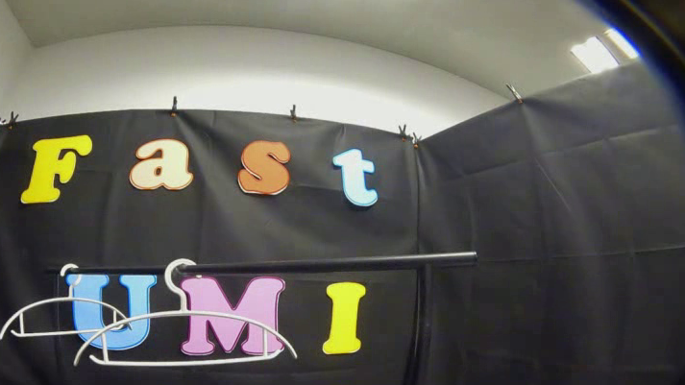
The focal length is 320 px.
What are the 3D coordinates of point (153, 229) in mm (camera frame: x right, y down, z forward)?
(-612, 120, 859)

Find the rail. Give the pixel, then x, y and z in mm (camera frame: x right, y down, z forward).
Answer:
(287, 266), at (-68, 105, 371)

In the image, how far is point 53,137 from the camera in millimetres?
787

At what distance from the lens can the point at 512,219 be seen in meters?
1.067

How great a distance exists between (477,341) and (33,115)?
209.5 centimetres

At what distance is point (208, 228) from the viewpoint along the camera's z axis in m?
0.950

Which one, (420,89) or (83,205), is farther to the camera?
(420,89)

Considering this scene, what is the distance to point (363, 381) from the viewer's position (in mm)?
945

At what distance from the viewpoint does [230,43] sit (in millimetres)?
1937

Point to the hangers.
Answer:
[57, 317]

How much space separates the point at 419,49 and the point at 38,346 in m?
3.582

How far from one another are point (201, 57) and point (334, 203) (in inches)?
58.87

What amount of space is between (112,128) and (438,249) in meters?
1.435

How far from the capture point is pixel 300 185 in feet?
3.909

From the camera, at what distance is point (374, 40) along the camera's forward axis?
2.567 meters

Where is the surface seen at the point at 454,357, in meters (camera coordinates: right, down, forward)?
(0.481, 0.656, 0.970)

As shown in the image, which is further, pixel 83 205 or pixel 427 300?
pixel 427 300

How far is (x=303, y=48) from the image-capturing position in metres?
2.147

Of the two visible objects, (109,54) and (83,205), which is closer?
(83,205)
